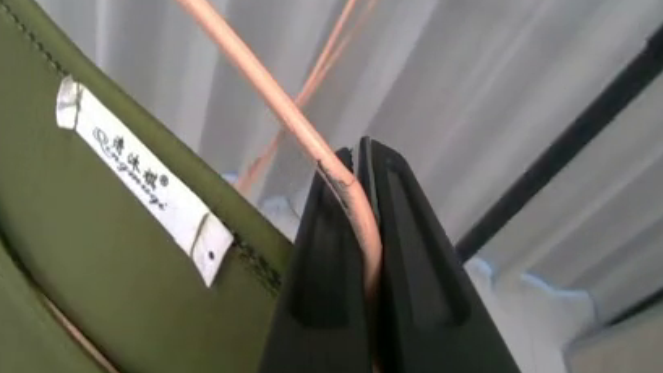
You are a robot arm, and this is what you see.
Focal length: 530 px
Query: Distance of the point at (551, 52) from the lens?
a. 616 mm
b. 1067 mm
Result: b. 1067 mm
Query: Estimate the true distance between the point at (582, 365) and the point at (620, 286).
a. 167 mm
b. 100 mm
c. 60 mm
d. 281 mm
Result: d. 281 mm
Query: Between the point at (273, 25) and the point at (551, 52), what's the distance?
a. 190 mm
b. 110 mm
c. 327 mm
d. 563 mm
Result: d. 563 mm
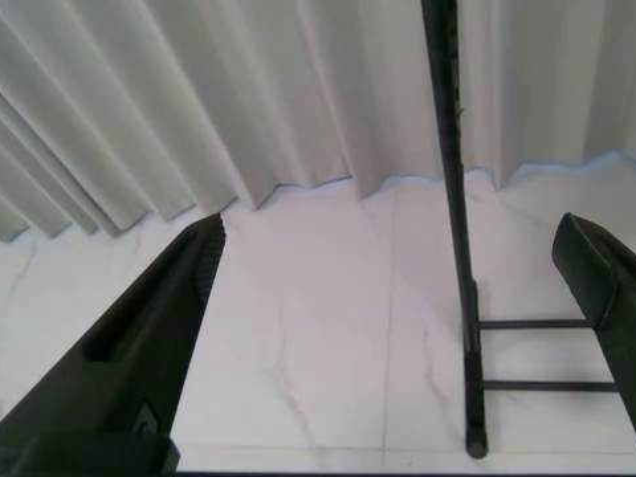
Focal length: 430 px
Query: Distance of the point at (290, 354) from the lens?
a. 2434 mm
b. 1578 mm
c. 1023 mm
Result: c. 1023 mm
Query: Estimate the true distance between the point at (428, 228) and the point at (313, 48).
a. 87 mm
b. 554 mm
c. 161 mm
d. 299 mm
Result: b. 554 mm
Query: Between the point at (406, 273) and the point at (290, 354), what's the distance?
a. 721 mm
b. 3056 mm
c. 1484 mm
d. 350 mm
Result: d. 350 mm
